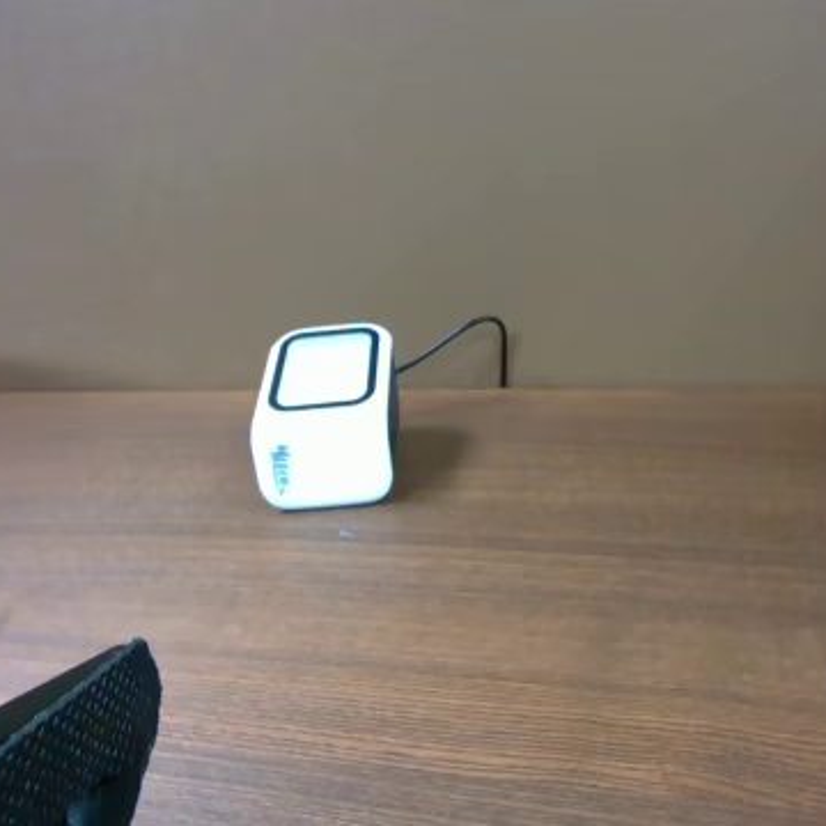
Guess how far the white rounded-square barcode scanner is from the lens. Tell me briefly.
Answer:
0.483 m, roughly.
What direction, left or right, puts the gripper in line with the white rounded-square barcode scanner? Tell me briefly.
Answer:
Left, judging by the image.
